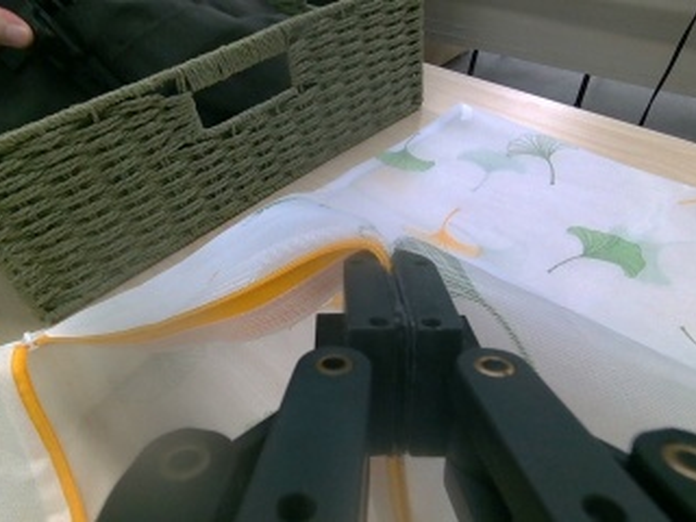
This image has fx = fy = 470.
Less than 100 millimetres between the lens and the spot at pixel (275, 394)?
Nope.
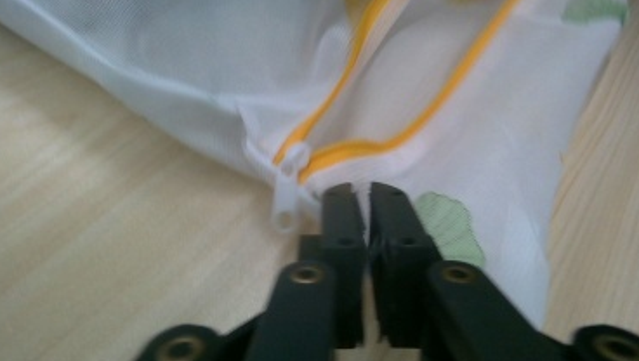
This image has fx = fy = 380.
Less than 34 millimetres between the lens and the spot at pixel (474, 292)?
Nope.
